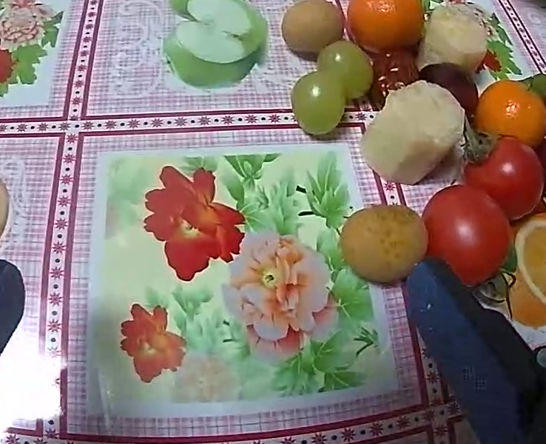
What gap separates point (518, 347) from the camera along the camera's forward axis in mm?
78

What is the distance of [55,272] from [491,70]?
0.736 feet

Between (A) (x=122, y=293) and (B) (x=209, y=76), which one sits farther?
(B) (x=209, y=76)

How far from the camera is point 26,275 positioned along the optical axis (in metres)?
0.14

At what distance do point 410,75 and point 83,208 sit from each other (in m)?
0.14

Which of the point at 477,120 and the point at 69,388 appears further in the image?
the point at 477,120

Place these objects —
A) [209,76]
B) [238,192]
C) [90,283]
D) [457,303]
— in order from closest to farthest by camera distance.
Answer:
[457,303] → [90,283] → [238,192] → [209,76]

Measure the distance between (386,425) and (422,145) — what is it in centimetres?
9.6

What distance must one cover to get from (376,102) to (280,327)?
106 millimetres

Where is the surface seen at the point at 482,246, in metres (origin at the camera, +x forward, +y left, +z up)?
(0.141, -0.070, -0.011)

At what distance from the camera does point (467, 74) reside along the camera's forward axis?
182mm

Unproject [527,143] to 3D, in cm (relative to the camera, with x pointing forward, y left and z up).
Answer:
(16.6, -10.6, 2.7)

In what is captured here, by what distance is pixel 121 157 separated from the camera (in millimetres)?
166

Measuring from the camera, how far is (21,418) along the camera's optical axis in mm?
122

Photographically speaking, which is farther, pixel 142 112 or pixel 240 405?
pixel 142 112

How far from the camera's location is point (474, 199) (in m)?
0.15

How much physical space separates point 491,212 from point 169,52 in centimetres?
15.0

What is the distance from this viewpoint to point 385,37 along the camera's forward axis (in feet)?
0.61

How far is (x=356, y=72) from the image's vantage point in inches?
7.10

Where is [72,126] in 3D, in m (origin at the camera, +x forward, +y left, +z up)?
(0.169, 0.081, 0.037)

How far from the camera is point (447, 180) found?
181 mm

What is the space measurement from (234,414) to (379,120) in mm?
113

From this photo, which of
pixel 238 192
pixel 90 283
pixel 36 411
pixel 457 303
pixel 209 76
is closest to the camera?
pixel 457 303
